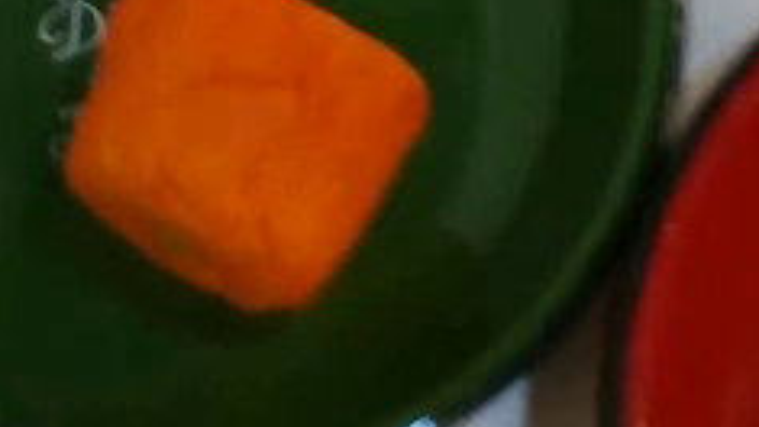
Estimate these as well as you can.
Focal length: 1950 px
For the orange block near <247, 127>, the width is 0.06 m.
